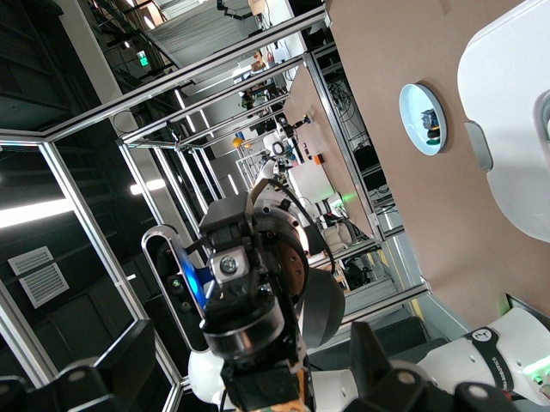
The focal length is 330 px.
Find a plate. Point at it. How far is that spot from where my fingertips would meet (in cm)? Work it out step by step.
Where the fingertips would meet: pixel (255, 328), depth ≈ 16.4 cm
Plate: pixel (417, 99), depth ≈ 79.3 cm
Forward = object depth − fingertip depth = 79.3 − 16.4 = 62.9 cm
Right of the fingertips ≈ 34.7 cm
Down from the fingertips ≈ -32.0 cm
Distance = √(forward² + right² + down²) = √(62.9² + 34.7² + (-32.0)²) = 78.6 cm
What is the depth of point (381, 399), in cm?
9.4
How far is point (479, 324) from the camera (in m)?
1.023
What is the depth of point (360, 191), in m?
2.000
